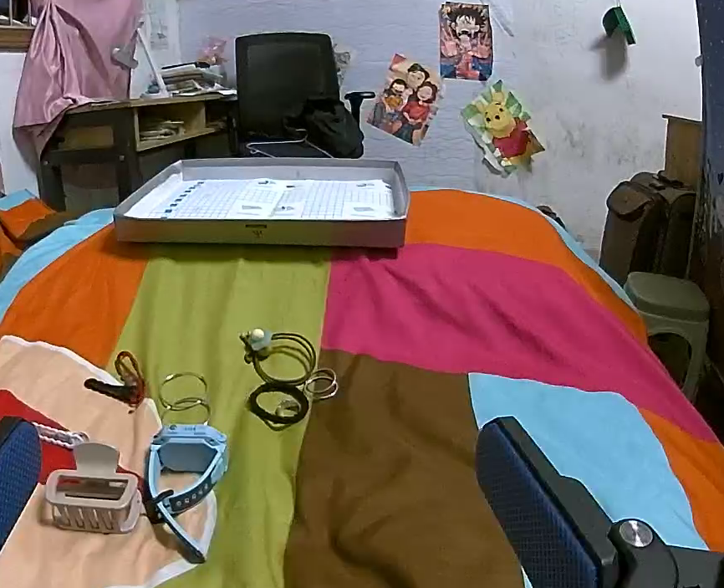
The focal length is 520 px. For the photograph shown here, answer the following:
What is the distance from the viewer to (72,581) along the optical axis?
0.23m

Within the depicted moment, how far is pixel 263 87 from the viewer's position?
2024mm

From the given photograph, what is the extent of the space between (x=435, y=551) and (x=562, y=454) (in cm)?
14.2

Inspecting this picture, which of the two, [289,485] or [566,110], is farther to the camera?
[566,110]

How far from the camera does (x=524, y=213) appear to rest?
26.82 inches

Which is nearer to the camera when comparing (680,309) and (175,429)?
(175,429)

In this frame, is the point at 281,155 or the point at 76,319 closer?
the point at 76,319

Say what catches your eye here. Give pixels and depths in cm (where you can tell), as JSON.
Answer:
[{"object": "grey tray", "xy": [260, 234], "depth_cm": 54.4}, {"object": "light blue watch", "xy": [189, 458], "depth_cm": 33.7}, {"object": "red cord", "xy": [130, 375]}, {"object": "desk", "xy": [126, 128], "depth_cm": 127.0}, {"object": "green stool", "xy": [670, 304], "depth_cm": 106.6}]

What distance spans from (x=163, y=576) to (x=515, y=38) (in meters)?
2.42

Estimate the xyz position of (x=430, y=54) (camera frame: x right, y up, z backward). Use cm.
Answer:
(35.5, 107.7, -216.7)

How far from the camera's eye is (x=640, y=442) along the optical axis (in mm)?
369

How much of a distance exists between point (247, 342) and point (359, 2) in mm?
2144

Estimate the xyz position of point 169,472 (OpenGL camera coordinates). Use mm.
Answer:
(-134, -131, -335)

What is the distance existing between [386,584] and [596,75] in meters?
2.44

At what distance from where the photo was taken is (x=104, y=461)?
0.30 metres

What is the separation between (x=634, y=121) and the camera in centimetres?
213.8

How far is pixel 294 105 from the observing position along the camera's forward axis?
6.644 ft

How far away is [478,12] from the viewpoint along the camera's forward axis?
2.06 metres
